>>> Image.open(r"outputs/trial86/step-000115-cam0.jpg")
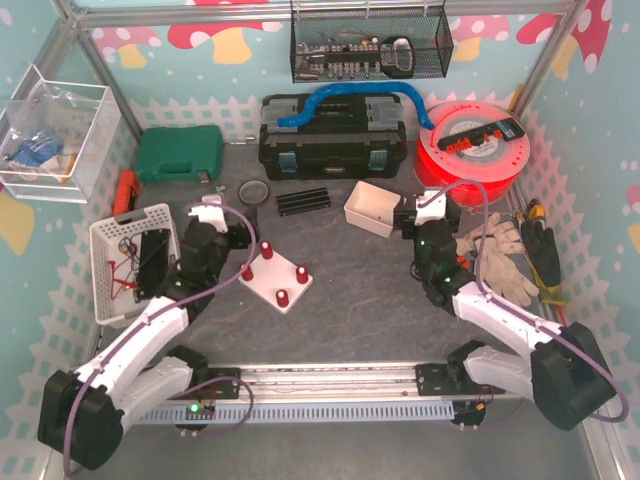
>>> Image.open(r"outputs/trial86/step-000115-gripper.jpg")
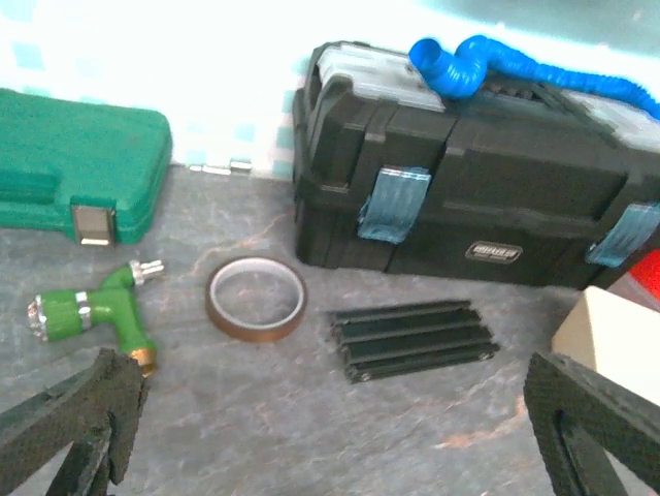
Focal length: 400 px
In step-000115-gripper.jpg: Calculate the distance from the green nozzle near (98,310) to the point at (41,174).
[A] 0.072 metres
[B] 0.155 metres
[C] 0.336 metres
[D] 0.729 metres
B

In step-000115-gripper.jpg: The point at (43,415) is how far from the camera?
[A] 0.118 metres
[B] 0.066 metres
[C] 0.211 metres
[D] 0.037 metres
B

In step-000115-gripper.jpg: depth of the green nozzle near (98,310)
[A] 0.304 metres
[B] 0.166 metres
A

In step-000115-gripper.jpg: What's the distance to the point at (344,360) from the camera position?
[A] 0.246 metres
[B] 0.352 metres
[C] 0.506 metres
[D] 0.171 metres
B

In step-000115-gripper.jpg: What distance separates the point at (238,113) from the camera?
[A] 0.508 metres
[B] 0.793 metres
A

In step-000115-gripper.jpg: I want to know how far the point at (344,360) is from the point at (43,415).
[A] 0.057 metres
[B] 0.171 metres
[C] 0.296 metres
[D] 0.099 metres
C

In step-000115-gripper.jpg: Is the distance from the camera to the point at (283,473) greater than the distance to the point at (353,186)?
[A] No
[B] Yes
A

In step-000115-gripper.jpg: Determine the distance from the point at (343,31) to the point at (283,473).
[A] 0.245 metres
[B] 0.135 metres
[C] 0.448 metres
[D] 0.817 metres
C

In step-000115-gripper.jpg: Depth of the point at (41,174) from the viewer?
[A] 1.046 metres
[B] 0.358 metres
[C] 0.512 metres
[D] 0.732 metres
B

